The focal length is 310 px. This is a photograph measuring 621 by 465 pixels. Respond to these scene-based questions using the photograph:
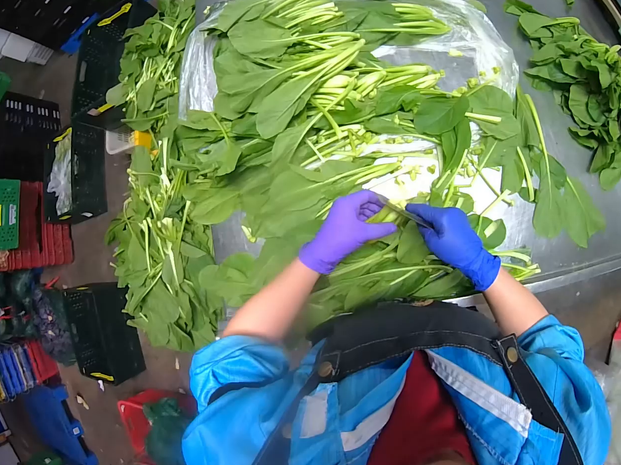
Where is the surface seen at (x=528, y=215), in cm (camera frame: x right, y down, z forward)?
(42.9, -3.6, 48.9)

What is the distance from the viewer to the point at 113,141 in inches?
49.51

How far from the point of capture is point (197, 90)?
0.601 m

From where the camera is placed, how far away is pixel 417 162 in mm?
529

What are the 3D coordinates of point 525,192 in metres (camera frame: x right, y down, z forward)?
(0.422, -0.080, 0.486)

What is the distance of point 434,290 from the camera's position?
0.497 m

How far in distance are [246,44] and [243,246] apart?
1.335 ft

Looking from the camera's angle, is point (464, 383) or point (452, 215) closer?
point (464, 383)

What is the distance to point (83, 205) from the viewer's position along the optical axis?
138.6cm

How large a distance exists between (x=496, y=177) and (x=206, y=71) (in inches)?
25.37

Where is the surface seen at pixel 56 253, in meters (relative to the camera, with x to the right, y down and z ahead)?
(-1.662, 0.128, 1.494)

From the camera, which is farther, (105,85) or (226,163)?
(105,85)

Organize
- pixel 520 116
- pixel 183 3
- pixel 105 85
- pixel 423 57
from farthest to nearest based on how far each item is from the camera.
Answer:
pixel 105 85, pixel 183 3, pixel 423 57, pixel 520 116

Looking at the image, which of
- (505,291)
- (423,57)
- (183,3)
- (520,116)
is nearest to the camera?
(505,291)

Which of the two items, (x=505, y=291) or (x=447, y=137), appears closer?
(x=505, y=291)

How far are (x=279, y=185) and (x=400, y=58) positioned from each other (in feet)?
1.193

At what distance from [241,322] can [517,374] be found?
326 mm

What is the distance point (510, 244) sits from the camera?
497 millimetres

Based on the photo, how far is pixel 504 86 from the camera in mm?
472

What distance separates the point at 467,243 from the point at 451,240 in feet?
0.079

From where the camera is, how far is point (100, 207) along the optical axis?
1512 millimetres

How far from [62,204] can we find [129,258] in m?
1.148

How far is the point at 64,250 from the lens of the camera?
1577 mm
